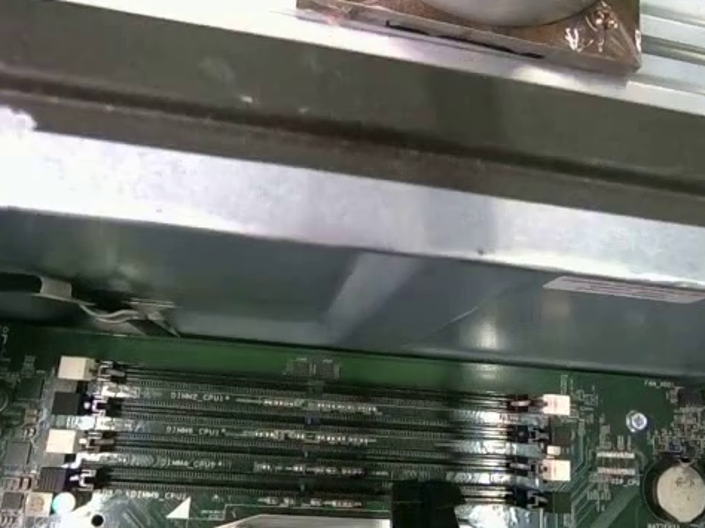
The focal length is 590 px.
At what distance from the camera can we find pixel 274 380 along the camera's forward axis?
19.2cm

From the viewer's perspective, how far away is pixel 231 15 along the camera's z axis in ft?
0.83

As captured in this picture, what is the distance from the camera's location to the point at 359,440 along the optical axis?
0.627 ft

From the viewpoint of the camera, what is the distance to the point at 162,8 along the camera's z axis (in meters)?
0.25

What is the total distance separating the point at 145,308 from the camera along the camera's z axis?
16.9cm

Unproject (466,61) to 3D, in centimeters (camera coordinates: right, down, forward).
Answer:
(5.1, -9.1, 26.4)

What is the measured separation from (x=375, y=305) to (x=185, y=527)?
103 mm

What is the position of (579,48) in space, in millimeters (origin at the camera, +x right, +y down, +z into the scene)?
(102, -97, 262)

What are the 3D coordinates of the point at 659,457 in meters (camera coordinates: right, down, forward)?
(0.112, 0.070, 0.206)

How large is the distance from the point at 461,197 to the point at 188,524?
16.2cm

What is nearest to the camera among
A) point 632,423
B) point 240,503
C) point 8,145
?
point 8,145

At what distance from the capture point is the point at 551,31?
26.2 cm

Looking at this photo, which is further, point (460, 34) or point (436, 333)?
point (460, 34)

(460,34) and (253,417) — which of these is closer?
(253,417)

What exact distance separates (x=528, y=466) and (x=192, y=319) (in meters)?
0.12

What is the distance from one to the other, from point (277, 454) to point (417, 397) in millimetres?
49

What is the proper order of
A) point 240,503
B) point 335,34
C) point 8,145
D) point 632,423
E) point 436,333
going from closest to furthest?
point 8,145
point 436,333
point 240,503
point 632,423
point 335,34

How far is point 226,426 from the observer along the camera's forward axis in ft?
0.61

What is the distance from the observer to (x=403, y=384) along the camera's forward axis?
7.78 inches

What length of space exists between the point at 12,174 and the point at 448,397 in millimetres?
169

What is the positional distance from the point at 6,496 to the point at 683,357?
0.21m

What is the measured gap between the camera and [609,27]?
10.51 inches
